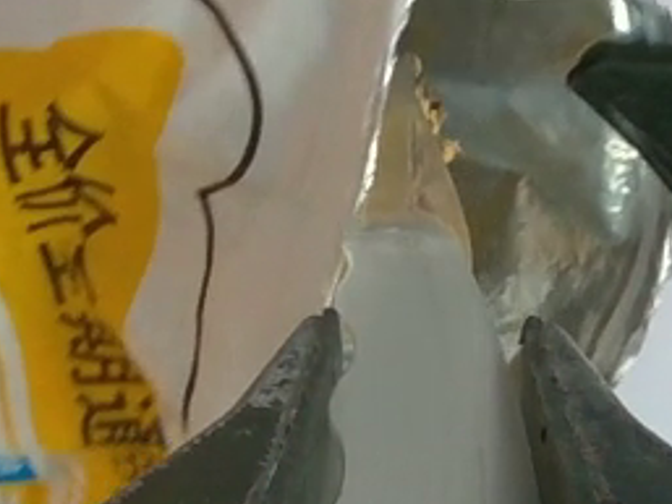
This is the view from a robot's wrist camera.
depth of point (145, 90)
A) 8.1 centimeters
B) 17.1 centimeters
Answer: B) 17.1 centimeters
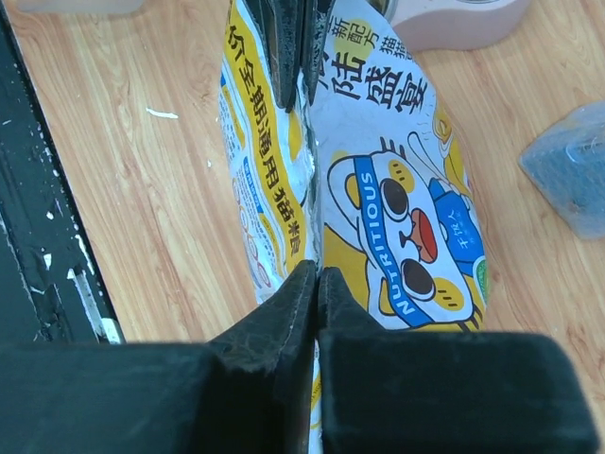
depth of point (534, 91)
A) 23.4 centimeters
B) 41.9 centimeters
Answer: B) 41.9 centimeters
